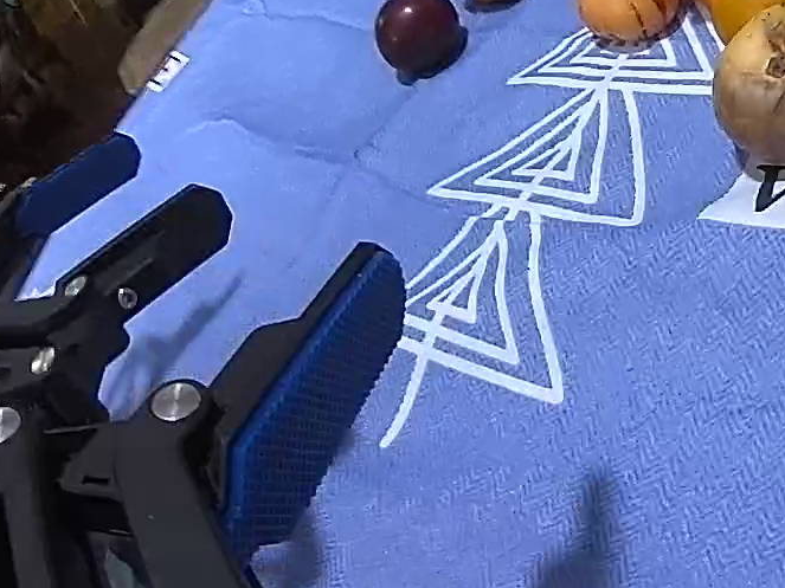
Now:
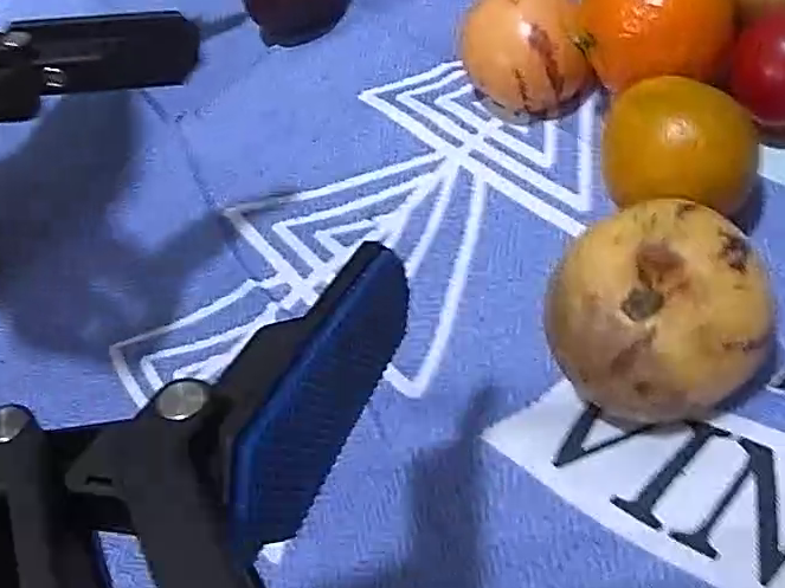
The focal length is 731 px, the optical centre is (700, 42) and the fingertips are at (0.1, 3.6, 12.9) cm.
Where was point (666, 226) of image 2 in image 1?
[778, 15]
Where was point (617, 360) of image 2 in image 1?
[776, 106]
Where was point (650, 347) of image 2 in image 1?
out of view
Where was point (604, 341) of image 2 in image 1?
[763, 98]
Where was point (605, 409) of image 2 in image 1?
[779, 163]
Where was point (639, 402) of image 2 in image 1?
out of view
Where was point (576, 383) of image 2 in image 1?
[751, 162]
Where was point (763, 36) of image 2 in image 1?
out of view
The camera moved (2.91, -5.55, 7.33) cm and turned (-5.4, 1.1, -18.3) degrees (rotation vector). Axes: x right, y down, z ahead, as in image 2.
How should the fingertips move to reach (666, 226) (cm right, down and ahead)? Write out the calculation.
Match in image 1: (778, 15)
Lens distortion: small
With the camera's turn undone = (778, 15) rotated by (5.4, -1.1, 18.3) degrees = (780, -29)
Parallax in y = -29 − 226 = -255 px
Pixels from centre = -29 − 42 = -71 px
Depth = (focal length × move down − pixels from centre × move ahead) / parallax = (731 × (-5.55) − (-71) × 7.33) / (-255) = (-4057.05 − (-520.43)) / (-255) = -3536.62 / (-255) = 13.9 cm
Right of the camera = (x − centre x) × depth / focal length = (666 − 700) × 13.9 / 731 = -0.6 cm
Down from the camera = (y − centre y) × depth / focal length = (226 − 42) × 13.9 / 731 = 3.5 cm
Offset = (right, down, depth) − fingertips = (-0.6, 3.5, 13.9) − (0.1, 3.6, 12.9) = (-0.7, -0.1, 1.0) cm
Would the fingertips close on that exact spot? maybe
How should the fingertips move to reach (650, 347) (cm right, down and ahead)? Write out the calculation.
Match in image 1: out of view, so can't triangulate
Depth by eye ≈ 12.6 cm
Right of the camera ≈ -0.9 cm
Down from the camera ≈ 5.6 cm
Offset = (right, down, depth) − fingertips = (-0.9, 5.6, 12.6) − (0.1, 3.6, 12.9) = (-1.0, 2.0, -0.3) cm
Would the fingertips close on that exact spot? no
